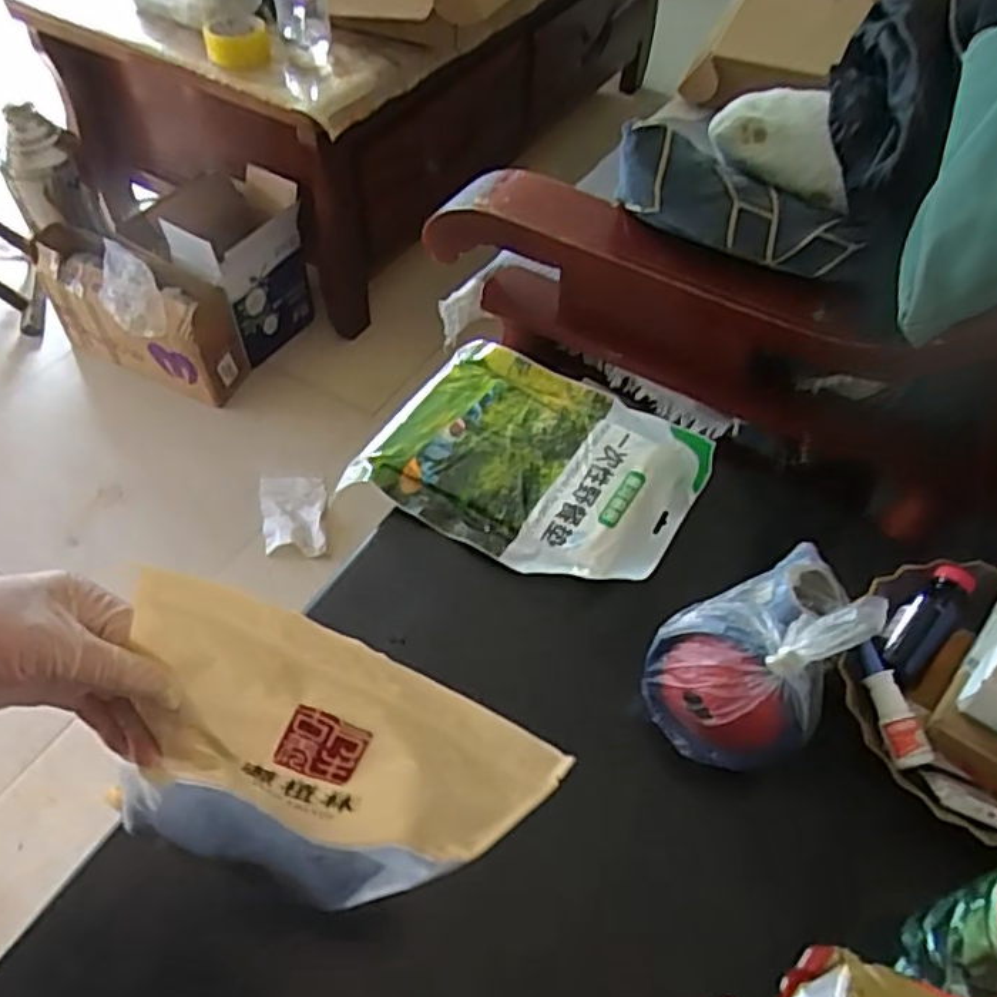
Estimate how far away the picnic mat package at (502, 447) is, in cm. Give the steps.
Opposite edges: (400, 409), (677, 533)
Real size: about 29.3 cm
Size in the image = sqrt((677 - 400)^2 + (533 - 409)^2) = 303 px
Focal length: about 820 px
Depth = focal length * real size / size in the image = 820 * 29.3 / 303 = 79.3 cm
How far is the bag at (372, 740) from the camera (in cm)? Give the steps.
Opposite edges: (131, 601), (566, 778)
Real size: about 22.9 cm
Size in the image = sqrt((566 - 131)^2 + (778 - 601)^2) = 470 px
Depth = focal length * real size / size in the image = 820 * 22.9 / 470 = 40.0 cm
